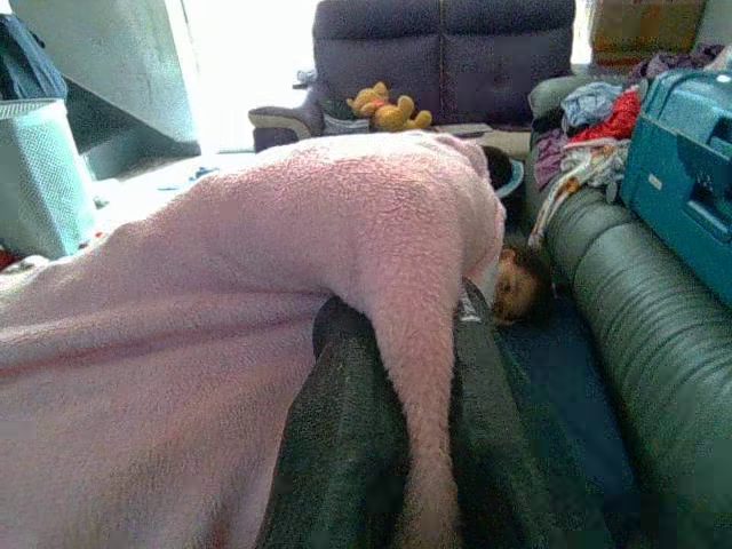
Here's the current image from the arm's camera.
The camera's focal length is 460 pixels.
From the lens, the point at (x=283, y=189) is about 8.9 cm away.
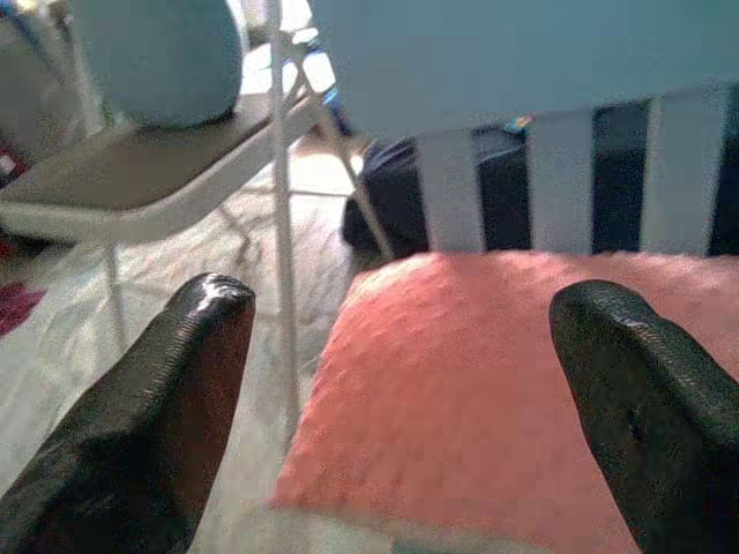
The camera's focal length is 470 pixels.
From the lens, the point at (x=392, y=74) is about 33.5 cm away.
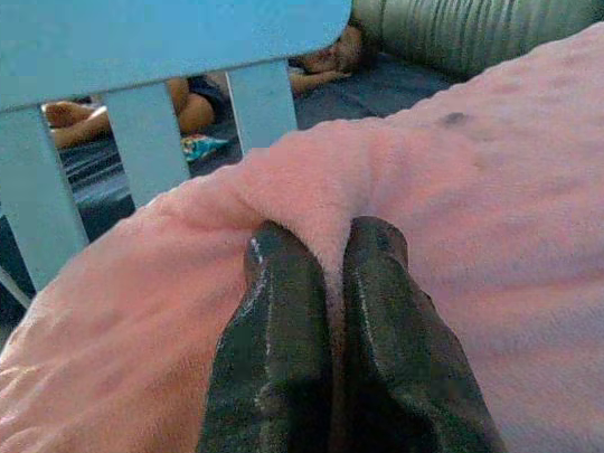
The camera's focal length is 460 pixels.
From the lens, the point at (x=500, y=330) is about 9.4 cm away.
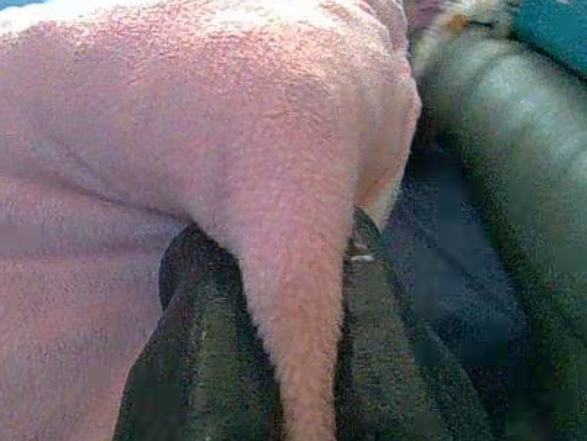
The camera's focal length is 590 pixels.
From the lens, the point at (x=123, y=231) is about 9.8 cm away.
